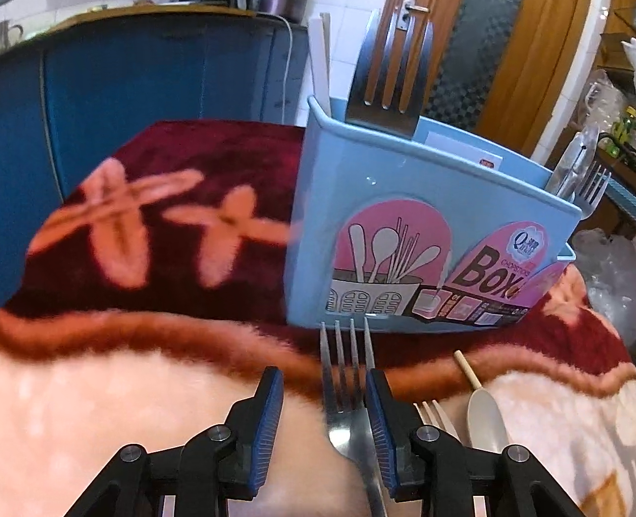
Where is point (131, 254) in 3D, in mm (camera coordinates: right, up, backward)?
(-122, 6, -173)

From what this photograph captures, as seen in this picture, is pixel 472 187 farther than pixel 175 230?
No

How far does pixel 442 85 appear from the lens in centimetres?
109.9

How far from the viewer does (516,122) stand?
3.533 feet

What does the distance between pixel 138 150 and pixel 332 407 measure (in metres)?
0.317

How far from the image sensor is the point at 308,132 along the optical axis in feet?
0.406

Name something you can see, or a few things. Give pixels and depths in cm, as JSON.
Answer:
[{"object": "pale spoon", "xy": [487, 421], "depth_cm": 11.6}, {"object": "blanket", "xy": [89, 403], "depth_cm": 9.7}, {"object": "metal fork", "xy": [351, 403], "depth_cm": 12.5}, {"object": "blue utensil box", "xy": [383, 217], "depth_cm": 11.5}]

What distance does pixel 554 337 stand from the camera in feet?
0.612

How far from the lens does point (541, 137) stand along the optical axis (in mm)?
1058

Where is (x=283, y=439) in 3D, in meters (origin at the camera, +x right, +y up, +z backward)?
(-0.015, -0.074, -0.109)

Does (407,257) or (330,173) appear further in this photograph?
(407,257)

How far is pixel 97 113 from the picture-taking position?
43.4 cm

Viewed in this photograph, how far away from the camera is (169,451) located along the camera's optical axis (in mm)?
66

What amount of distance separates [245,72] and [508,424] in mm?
1099

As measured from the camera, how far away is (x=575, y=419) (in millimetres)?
131

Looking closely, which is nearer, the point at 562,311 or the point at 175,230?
the point at 175,230

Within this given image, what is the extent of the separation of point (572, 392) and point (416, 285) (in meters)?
0.163

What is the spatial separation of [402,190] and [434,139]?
0.073 m
